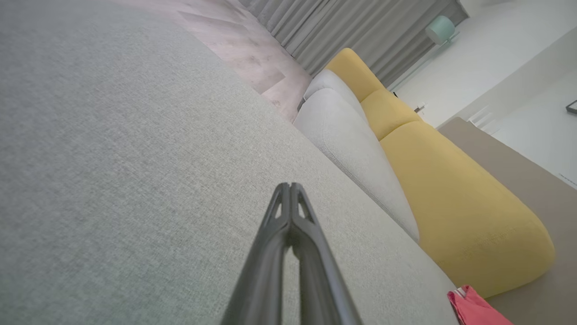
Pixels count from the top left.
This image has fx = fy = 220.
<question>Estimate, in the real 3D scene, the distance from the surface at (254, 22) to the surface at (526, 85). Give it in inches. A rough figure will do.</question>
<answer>115in</answer>
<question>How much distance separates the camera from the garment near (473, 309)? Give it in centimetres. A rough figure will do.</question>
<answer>About 43cm.</answer>
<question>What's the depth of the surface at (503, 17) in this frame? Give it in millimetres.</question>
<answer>Around 2077mm.</answer>
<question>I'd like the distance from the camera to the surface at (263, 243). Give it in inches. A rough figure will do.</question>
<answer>About 3in from the camera.</answer>
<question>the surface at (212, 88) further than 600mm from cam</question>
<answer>No.</answer>
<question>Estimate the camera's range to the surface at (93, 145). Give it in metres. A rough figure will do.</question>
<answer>0.14m.</answer>
